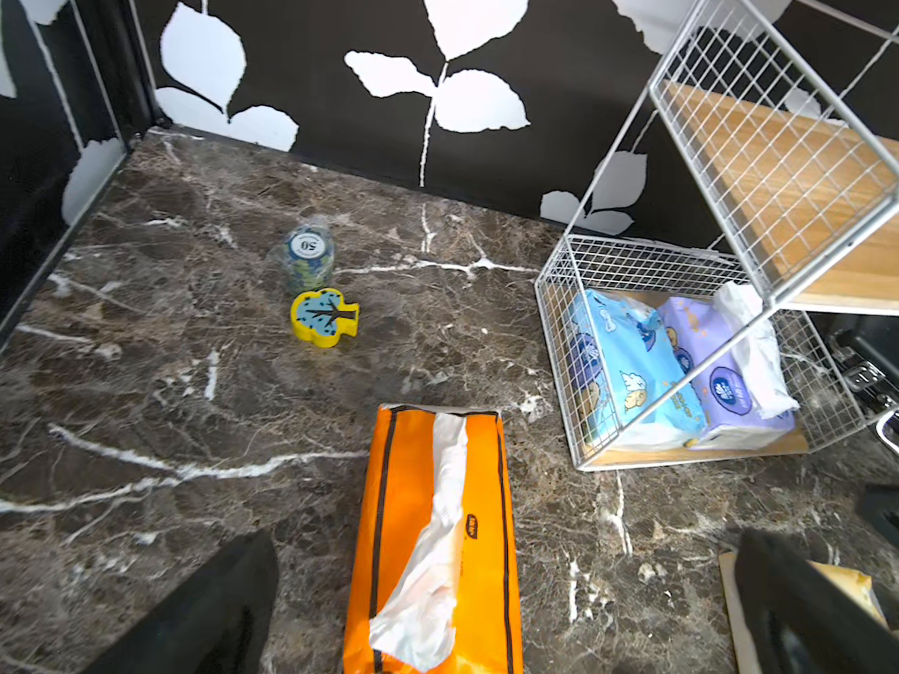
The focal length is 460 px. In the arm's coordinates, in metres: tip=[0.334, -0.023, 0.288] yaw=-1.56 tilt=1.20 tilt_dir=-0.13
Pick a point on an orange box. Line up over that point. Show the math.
Orange box: at (479, 673)
Where the gripper would land: (393, 649)
Error right in the picture ≈ 0.049 m
Error up in the picture ≈ -0.008 m
Picture right, in the arm's axes = (cos(yaw), sin(yaw)) = (cos(-1.56), sin(-1.56)) = (0.011, -1.000)
Picture up, in the arm's axes = (-sin(yaw), cos(yaw)) = (1.000, 0.011)
Move = error right · picture right + error up · picture up = 0.049 · (0.011, -1.000) + (-0.008) · (1.000, 0.011) = (-0.007, -0.049) m
New position = tip + move = (0.334, -0.023) + (-0.007, -0.049) = (0.327, -0.072) m
Distance to move = √((-0.007)² + (-0.049)²) = 0.049 m
Lined up before moving (within 0.02 m)? 0.049 ≥ 0.02, so no
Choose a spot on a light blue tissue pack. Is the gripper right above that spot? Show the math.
Light blue tissue pack: at (629, 335)
Where the gripper would land: (393, 649)
Error right in the picture ≈ 0.182 m
Error up in the picture ≈ 0.230 m
Picture right, in the arm's axes = (cos(yaw), sin(yaw)) = (cos(-1.56), sin(-1.56)) = (0.011, -1.000)
Picture up, in the arm's axes = (-sin(yaw), cos(yaw)) = (1.000, 0.011)
Move = error right · picture right + error up · picture up = 0.182 · (0.011, -1.000) + 0.230 · (1.000, 0.011) = (0.232, -0.179) m
New position = tip + move = (0.334, -0.023) + (0.232, -0.179) = (0.566, -0.202) m
Distance to move = √(0.232² + (-0.179)²) = 0.293 m
Lined up (within 0.02 m)? 0.293 ≥ 0.02, so no
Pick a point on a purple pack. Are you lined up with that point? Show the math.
Purple pack: at (697, 327)
Where the gripper would land: (393, 649)
Error right in the picture ≈ 0.260 m
Error up in the picture ≈ 0.252 m
Picture right, in the arm's axes = (cos(yaw), sin(yaw)) = (cos(-1.56), sin(-1.56)) = (0.011, -1.000)
Picture up, in the arm's axes = (-sin(yaw), cos(yaw)) = (1.000, 0.011)
Move = error right · picture right + error up · picture up = 0.260 · (0.011, -1.000) + 0.252 · (1.000, 0.011) = (0.255, -0.257) m
New position = tip + move = (0.334, -0.023) + (0.255, -0.257) = (0.589, -0.280) m
Distance to move = √(0.255² + (-0.257)²) = 0.362 m
Lined up (within 0.02 m)? 0.362 ≥ 0.02, so no
